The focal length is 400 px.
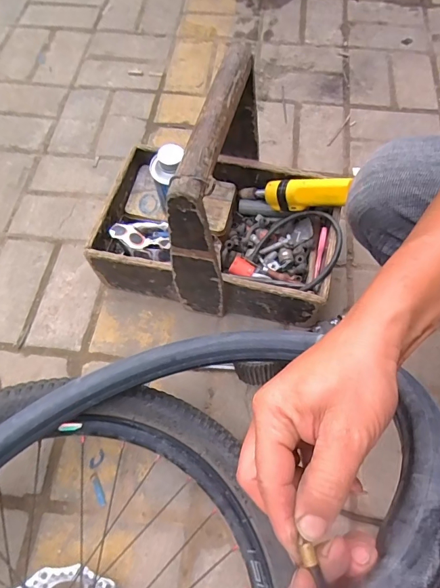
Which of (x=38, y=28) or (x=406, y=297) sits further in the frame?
(x=38, y=28)

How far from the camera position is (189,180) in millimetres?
387

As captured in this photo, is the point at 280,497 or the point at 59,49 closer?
the point at 280,497

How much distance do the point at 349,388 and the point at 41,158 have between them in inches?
30.68

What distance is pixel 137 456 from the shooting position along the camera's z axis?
0.543m

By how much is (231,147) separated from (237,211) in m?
0.108

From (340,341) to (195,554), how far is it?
1.316 feet

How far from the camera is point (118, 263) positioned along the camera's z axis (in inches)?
22.42

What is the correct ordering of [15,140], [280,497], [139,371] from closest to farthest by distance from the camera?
1. [280,497]
2. [139,371]
3. [15,140]

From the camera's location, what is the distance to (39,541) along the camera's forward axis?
499 millimetres

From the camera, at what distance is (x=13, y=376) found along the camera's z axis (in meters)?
0.592

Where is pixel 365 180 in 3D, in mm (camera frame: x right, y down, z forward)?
(148, -114, 395)

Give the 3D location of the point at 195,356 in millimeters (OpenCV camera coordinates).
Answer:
(-28, 73, 462)

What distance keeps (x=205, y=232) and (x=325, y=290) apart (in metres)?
0.202

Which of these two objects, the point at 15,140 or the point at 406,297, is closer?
the point at 406,297

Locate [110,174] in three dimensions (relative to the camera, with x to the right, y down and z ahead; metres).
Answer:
(-0.210, -0.228, 0.767)

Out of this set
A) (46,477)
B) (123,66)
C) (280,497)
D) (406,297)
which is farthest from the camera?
(123,66)

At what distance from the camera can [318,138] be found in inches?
30.80

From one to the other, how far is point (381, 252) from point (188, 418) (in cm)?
29.7

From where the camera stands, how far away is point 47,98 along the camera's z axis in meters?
0.860

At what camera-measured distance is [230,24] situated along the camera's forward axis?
93.9cm

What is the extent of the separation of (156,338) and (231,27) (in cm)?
77.8

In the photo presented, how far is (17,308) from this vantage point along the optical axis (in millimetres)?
646
